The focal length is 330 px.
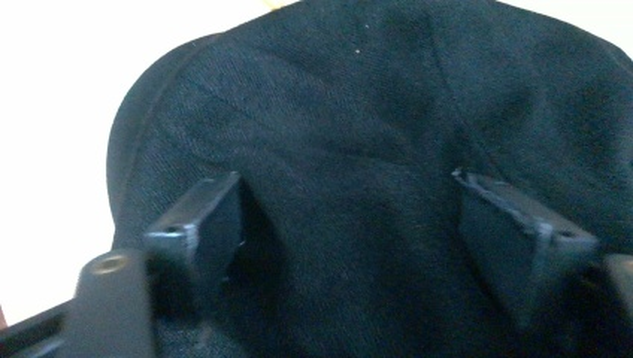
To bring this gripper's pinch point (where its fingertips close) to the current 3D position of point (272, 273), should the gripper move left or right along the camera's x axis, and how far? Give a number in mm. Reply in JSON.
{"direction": "left", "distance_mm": 23}

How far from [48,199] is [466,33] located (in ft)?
0.768

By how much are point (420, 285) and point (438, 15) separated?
5.29 inches

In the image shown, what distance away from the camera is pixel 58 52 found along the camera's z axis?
0.593ft

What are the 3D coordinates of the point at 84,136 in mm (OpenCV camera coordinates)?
(-126, -23, 176)

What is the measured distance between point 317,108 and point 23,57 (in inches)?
6.82

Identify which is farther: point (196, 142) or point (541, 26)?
point (541, 26)

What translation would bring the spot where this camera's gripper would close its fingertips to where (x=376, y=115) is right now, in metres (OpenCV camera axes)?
(0.017, -0.034, 0.027)

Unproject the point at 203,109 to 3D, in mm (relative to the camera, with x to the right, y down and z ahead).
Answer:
(-45, -28, 130)

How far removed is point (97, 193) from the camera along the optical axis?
0.566ft

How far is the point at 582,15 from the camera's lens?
0.196 m

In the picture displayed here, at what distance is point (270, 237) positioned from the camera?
10.9 centimetres

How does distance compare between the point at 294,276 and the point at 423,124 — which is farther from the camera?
the point at 423,124

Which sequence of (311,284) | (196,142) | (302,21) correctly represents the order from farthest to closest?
(302,21) > (196,142) > (311,284)

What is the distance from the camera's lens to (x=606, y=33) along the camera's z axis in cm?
19.5

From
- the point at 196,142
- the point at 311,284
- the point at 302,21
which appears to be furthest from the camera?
the point at 302,21

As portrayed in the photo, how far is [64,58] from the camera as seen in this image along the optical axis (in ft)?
0.593

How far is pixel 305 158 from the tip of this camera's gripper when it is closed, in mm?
24

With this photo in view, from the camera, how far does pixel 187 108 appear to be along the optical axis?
129 millimetres

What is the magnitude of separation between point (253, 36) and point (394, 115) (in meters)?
0.074

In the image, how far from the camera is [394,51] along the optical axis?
15.5 centimetres

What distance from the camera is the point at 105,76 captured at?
0.592 feet

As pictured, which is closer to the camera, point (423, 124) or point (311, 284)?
point (311, 284)

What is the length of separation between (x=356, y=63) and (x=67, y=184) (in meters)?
0.163

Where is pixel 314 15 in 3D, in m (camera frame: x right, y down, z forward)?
(-0.001, -0.078, 0.154)

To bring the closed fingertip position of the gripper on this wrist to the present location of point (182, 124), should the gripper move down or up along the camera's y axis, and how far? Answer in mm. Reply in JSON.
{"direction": "up", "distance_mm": 28}

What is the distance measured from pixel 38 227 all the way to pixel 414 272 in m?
0.189
